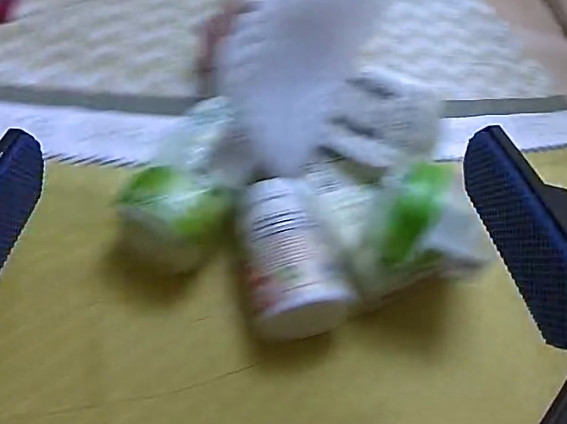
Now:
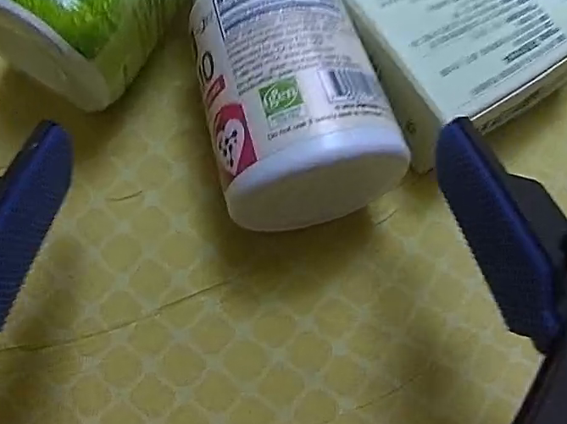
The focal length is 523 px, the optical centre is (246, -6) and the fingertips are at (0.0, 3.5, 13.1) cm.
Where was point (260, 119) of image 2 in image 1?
[278, 283]
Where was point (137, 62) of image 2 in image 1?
[206, 248]
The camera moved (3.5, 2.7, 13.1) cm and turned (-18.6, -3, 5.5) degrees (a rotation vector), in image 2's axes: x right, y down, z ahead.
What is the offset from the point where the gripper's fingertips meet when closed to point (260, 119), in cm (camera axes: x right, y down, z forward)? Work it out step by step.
In image 1: (278, 283)
Lens distortion: too large to triangulate
Estimated depth ≈ 11.5 cm
Right of the camera = (x - centre x) * depth / focal length = (260 - 246) * 11.5 / 523 = 0.3 cm
Down from the camera = (y - centre y) * depth / focal length = (119 - (-6)) * 11.5 / 523 = 2.7 cm
From the fingertips = (right, down, depth) - fingertips = (0.3, 2.7, 11.5) - (0.0, 3.5, 13.1) = (0.3, -0.8, -1.6) cm
Would the fingertips close on that exact spot? maybe
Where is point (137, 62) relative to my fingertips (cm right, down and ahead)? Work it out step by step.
In image 1: (206, 248)
Lens distortion: large, but it mostly cancels out here
Corrected for the turn = (206, 248) rotated by (18.6, 3, -5.5) degrees = (251, 62)
Parallax in x = 251 - 137 = 114 px
Pixels from centre = 251 - 246 = 5 px
Depth = (focal length * move right - pixels from centre * move ahead) / parallax = (523 * 3.5 - 5 * 13.1) / 114 = (1830.5 - 65.5) / 114 = 1765 / 114 = 15.5 cm
Right of the camera = (x - centre x) * depth / focal length = (137 - 246) * 15.5 / 523 = -3.2 cm
Down from the camera = (y - centre y) * depth / focal length = (62 - (-6)) * 15.5 / 523 = 2.0 cm
From the fingertips = (right, down, depth) - fingertips = (-3.2, 2.0, 15.5) - (0.0, 3.5, 13.1) = (-3.2, -1.5, 2.4) cm
Would the fingertips close on that exact spot? no
